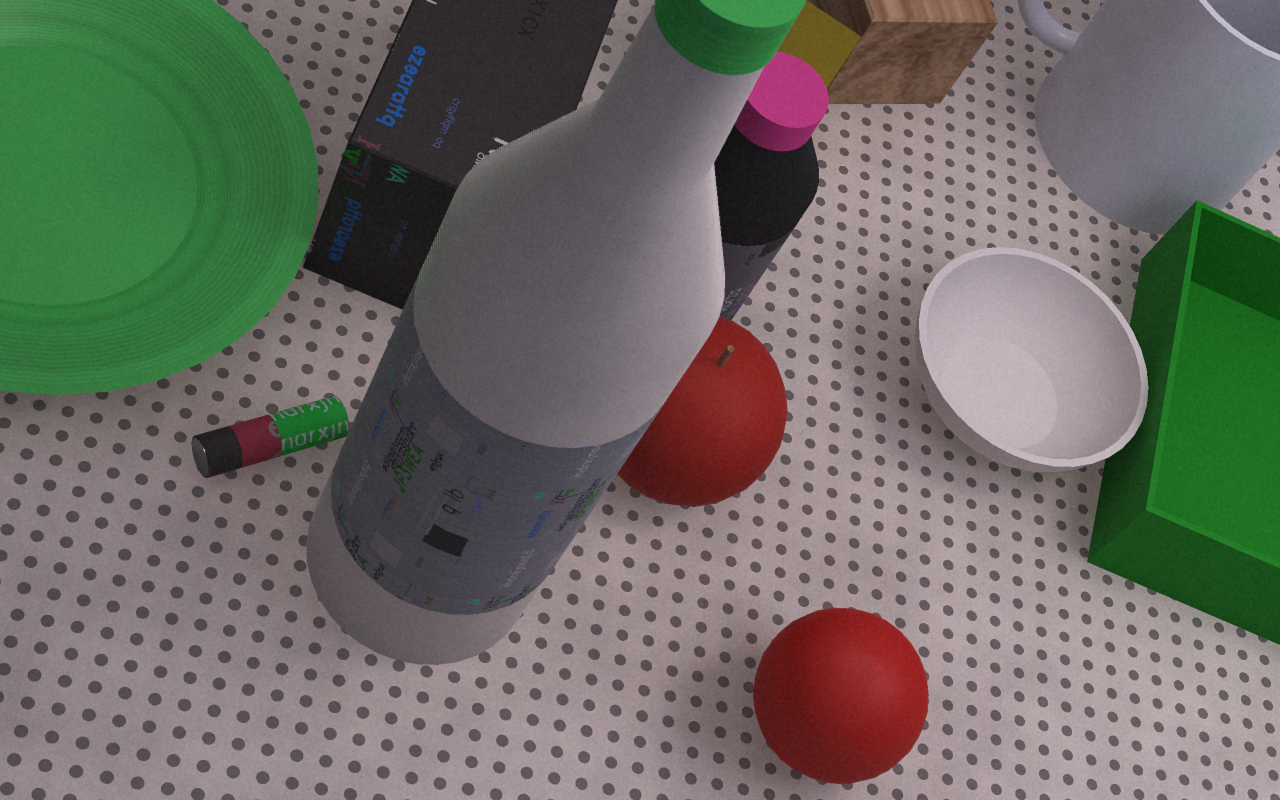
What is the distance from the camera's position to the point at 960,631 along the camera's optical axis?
78.8 cm

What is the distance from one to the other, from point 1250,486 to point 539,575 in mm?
321

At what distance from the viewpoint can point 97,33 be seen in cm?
78.5

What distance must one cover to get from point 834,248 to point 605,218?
1.081 feet

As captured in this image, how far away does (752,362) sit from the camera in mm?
741

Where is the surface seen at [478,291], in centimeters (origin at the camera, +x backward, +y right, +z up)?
(-56.0, -4.0, 2.7)

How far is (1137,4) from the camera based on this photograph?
85.2cm

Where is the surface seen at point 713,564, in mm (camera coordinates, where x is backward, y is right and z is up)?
(-769, 25, -57)

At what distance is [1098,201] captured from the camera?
2.968ft

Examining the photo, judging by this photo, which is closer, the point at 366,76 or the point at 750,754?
the point at 750,754

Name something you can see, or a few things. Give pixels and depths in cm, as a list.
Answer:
- ball (841, 695): 69.8 cm
- box (445, 124): 72.7 cm

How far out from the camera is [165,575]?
70.2cm

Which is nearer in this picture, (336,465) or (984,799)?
(336,465)

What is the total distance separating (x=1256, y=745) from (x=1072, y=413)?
0.138 metres

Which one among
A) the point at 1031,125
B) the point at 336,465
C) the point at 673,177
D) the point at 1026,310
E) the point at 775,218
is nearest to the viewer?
the point at 673,177

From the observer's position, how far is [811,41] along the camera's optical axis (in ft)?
2.753

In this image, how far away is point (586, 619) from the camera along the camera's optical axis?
2.436 feet

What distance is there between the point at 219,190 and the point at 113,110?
0.048 m
